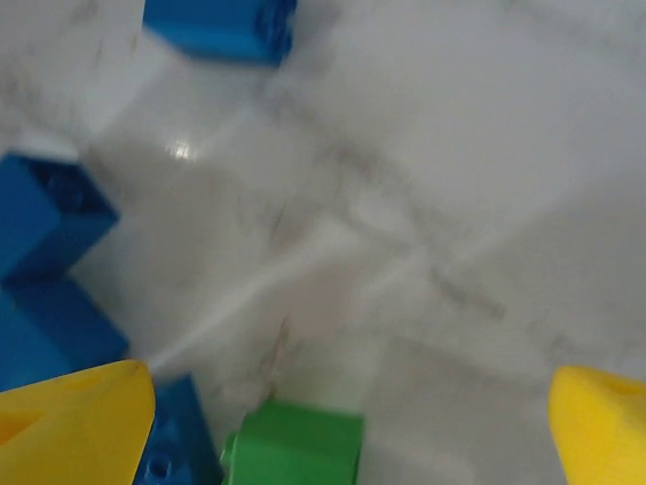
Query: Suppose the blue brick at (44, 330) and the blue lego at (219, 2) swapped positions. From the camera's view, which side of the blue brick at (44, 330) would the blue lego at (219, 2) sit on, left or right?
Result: Left.
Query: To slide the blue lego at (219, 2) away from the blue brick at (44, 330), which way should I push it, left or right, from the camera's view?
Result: Right.
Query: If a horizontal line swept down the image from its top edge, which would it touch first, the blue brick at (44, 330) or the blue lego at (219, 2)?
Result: The blue lego.
